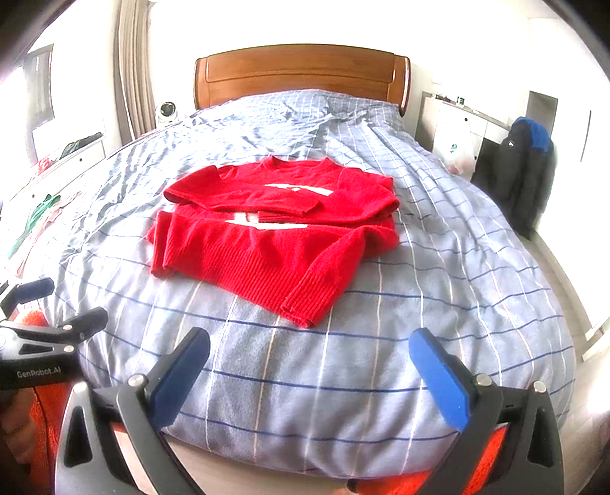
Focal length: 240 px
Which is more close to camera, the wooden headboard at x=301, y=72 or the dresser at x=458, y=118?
The dresser.
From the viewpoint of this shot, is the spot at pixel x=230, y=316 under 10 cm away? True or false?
False.
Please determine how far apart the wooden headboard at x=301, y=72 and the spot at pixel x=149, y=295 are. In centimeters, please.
184.2 cm.
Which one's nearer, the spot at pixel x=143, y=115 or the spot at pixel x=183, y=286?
The spot at pixel x=183, y=286.
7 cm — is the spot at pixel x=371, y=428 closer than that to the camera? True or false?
False.
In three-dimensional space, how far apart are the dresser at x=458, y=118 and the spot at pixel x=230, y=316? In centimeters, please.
176.0 cm.
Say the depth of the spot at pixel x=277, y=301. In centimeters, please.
23.4 cm.
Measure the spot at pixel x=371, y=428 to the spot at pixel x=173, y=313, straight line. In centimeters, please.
22.9 cm.
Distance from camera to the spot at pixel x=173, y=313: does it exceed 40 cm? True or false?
False.
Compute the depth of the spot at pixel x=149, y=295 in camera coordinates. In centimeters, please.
24.3 cm.
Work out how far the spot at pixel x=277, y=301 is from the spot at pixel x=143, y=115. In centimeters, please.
256.1 cm.
